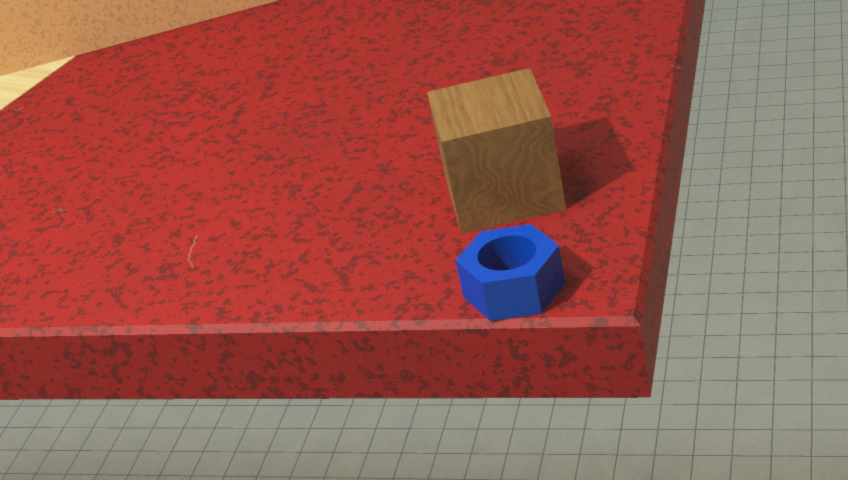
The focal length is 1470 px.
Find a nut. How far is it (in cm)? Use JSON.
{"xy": [513, 285], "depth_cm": 40.5}
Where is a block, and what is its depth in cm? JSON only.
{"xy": [497, 150], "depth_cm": 43.8}
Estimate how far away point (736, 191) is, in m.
1.83
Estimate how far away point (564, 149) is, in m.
0.48
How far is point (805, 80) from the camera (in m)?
2.02
